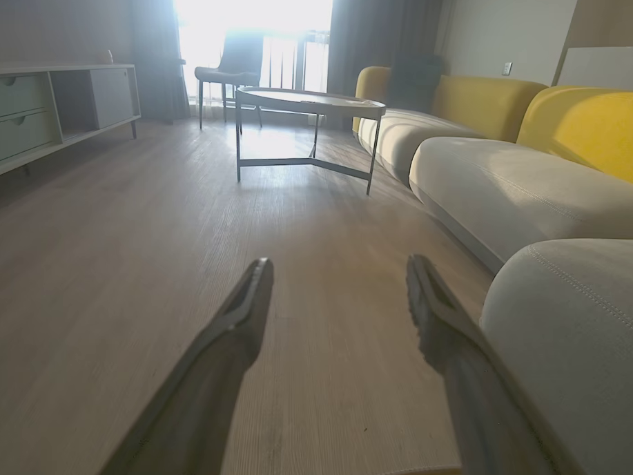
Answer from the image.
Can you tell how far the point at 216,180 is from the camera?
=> Roughly 180.7 centimeters
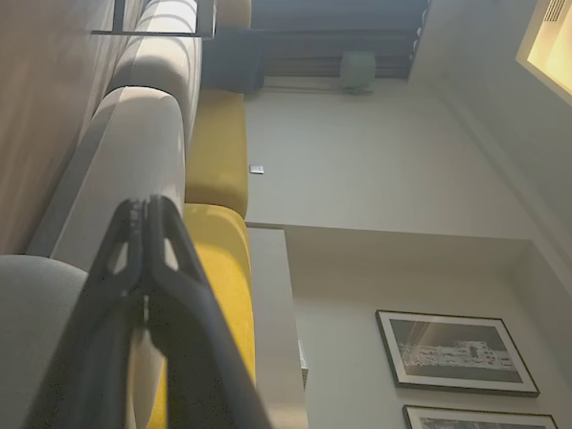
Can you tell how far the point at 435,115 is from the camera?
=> Roughly 395.3 centimeters
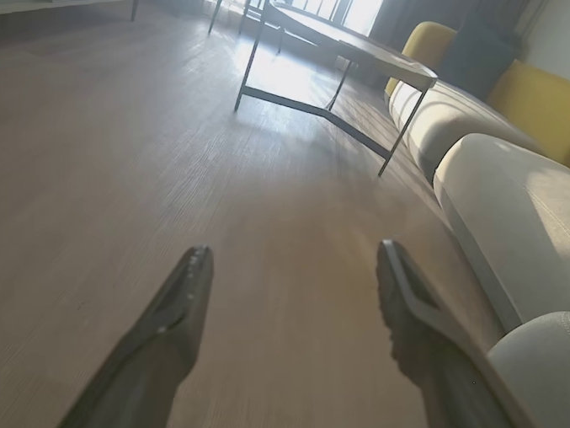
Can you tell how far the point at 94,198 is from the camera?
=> Roughly 101.0 centimeters
